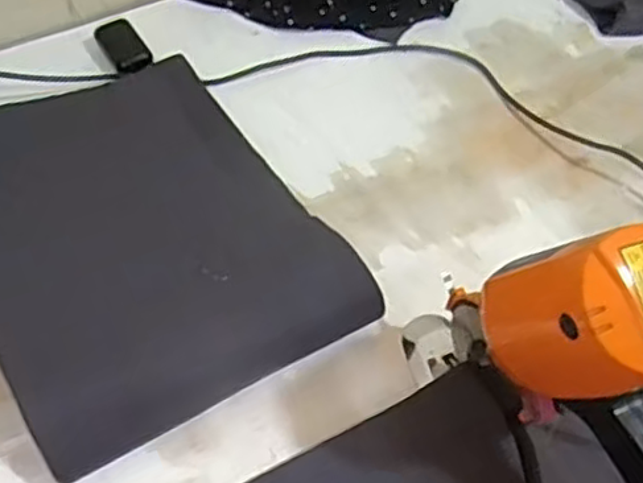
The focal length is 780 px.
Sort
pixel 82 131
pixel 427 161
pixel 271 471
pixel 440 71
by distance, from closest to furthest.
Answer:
1. pixel 271 471
2. pixel 82 131
3. pixel 427 161
4. pixel 440 71

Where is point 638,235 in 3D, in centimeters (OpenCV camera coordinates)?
(17.6, -0.3, 44.1)

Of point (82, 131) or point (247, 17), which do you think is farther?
point (247, 17)

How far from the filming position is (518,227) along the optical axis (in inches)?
30.33

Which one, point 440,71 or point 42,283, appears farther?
point 440,71

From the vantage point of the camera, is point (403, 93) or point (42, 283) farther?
point (403, 93)

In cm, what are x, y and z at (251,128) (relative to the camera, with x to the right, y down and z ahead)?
(-7.4, -11.9, 82.6)

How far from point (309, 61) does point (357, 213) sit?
0.767 feet

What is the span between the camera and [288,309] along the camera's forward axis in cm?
64.9

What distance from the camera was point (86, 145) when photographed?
0.72 metres

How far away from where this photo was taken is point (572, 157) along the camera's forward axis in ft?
2.75

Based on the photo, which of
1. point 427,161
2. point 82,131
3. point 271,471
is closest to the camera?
point 271,471

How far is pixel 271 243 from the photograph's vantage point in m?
0.67

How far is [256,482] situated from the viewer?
60.2cm

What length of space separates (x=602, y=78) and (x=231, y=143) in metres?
0.44

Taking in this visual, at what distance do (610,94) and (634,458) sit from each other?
0.53 meters

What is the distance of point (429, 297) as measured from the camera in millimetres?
717

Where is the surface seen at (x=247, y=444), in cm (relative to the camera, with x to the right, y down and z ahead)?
(-6.0, 16.4, 61.7)

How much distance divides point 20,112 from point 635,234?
57.3cm

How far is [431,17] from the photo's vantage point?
3.168ft

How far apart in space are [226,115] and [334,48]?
0.605ft

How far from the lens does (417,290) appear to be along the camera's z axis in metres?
0.72

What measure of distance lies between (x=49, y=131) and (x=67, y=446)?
0.31 m
